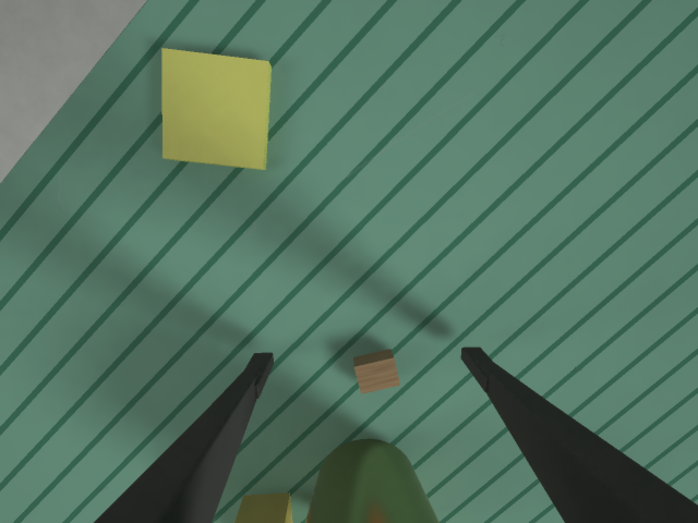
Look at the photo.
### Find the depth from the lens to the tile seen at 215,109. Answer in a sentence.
Judging by eye, the tile seen at 215,109 is 0.148 m from the camera.

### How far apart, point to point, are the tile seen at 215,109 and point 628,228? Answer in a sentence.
In the real scene, the tile seen at 215,109 and point 628,228 are separated by 0.226 m, point to point.

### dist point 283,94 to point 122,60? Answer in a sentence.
The segment joining point 283,94 and point 122,60 has a length of 0.078 m.

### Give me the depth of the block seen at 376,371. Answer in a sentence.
In camera coordinates, the block seen at 376,371 has a depth of 0.169 m.

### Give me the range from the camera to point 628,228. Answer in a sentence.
The camera is separated from point 628,228 by 0.170 m.

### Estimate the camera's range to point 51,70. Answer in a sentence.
Seen from the camera, point 51,70 lies at a depth of 0.970 m.

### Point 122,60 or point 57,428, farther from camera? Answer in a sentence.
Of point 122,60 and point 57,428, the one farther from the camera is point 57,428.

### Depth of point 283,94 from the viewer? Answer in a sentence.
The distance between the lens and point 283,94 is 0.153 m.

